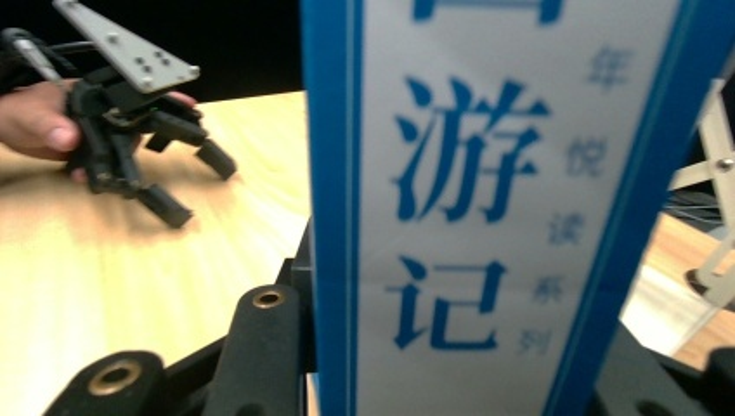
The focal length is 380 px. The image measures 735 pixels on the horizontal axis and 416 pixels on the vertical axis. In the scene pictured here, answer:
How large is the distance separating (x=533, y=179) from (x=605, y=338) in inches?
1.12

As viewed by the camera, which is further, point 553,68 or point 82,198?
point 82,198

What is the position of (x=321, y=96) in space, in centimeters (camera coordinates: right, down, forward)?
(-0.5, -1.3, 4.3)

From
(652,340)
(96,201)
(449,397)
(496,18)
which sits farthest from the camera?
(96,201)

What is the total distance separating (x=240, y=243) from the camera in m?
0.310

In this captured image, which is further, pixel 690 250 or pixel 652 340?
pixel 690 250

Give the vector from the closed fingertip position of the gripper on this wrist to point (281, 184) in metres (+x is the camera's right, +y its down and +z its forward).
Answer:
(-0.095, -0.033, 0.273)

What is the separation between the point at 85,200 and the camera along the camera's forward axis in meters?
0.333

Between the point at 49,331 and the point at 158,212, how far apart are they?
4.13 inches

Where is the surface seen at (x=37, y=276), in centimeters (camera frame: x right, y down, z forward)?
(-23.1, 4.7, 26.3)

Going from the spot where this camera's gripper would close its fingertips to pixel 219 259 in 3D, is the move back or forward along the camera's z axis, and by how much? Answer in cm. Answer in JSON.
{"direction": "forward", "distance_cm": 18.3}

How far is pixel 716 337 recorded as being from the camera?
0.274m

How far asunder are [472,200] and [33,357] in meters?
0.280

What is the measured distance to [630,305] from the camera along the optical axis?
11.40 inches

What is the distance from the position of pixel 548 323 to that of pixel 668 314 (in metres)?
0.315

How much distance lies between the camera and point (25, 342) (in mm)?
224

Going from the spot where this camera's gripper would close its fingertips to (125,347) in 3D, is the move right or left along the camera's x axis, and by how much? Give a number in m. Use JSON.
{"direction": "left", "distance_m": 0.156}

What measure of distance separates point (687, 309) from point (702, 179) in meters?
0.101

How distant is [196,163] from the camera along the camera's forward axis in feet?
1.318

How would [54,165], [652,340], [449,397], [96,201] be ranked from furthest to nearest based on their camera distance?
[54,165]
[96,201]
[652,340]
[449,397]

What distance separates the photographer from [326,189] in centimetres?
4.8

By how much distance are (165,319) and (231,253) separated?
0.070m

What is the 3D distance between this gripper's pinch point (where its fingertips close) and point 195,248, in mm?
240

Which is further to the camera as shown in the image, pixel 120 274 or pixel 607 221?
pixel 120 274

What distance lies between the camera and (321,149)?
0.150 feet

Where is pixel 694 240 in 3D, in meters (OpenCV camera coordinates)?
(0.326, 0.031, 0.371)

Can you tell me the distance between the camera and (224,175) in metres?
0.375
